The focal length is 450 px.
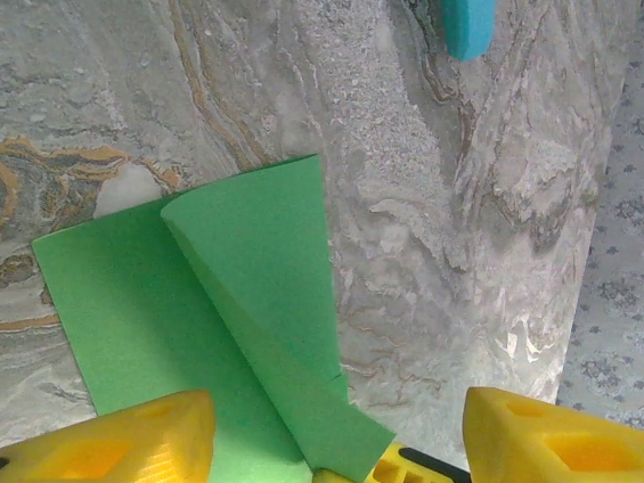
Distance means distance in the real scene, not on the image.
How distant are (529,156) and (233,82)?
0.278 metres

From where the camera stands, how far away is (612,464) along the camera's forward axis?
67mm

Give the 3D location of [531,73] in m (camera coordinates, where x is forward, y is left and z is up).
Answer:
(0.318, -0.151, 0.121)

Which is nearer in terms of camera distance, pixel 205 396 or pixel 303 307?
pixel 205 396

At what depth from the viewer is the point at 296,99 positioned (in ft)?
0.531

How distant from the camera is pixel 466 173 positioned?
10.68 inches

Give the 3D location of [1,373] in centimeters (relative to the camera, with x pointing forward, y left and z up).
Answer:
(10.9, 7.8, -3.2)

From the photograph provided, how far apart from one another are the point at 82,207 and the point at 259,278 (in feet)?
0.214

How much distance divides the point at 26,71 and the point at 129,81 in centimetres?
2.3

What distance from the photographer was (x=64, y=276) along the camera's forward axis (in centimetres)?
11.5

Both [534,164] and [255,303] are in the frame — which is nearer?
[255,303]

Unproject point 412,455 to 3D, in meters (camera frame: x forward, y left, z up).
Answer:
(0.200, -0.041, -0.097)

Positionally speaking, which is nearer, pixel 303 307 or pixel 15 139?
pixel 15 139

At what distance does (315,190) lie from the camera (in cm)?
17.6

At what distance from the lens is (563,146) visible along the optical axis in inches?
15.88

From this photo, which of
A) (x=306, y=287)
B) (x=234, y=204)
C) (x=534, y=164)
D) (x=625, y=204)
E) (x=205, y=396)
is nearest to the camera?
(x=205, y=396)

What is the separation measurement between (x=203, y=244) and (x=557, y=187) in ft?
1.241

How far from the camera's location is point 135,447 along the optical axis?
0.067 metres

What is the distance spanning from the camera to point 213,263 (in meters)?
0.147

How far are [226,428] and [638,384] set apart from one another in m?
0.636

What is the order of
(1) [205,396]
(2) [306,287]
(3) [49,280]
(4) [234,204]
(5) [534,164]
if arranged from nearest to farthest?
(1) [205,396] < (3) [49,280] < (4) [234,204] < (2) [306,287] < (5) [534,164]

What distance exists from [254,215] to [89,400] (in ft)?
0.245

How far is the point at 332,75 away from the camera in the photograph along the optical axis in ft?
0.567
